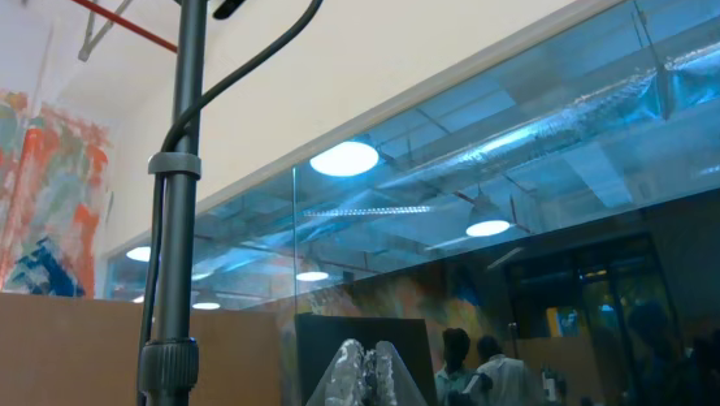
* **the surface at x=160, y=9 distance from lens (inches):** 80
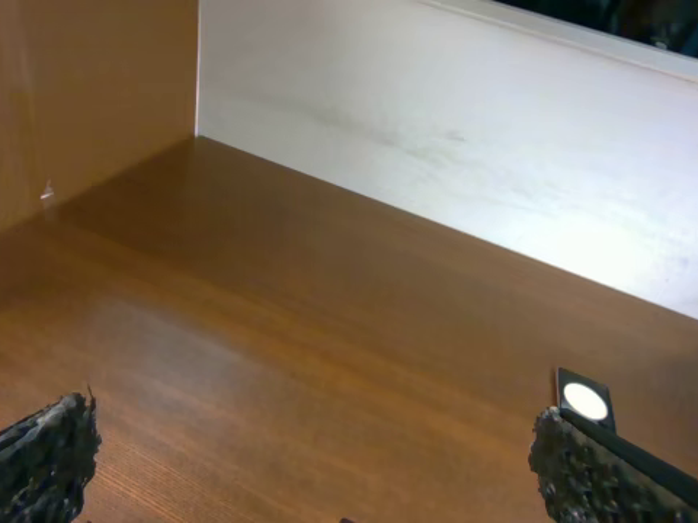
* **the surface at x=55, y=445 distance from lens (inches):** 3
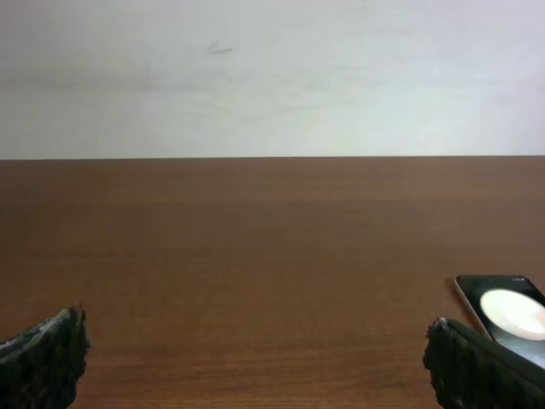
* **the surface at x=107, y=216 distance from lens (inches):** 18
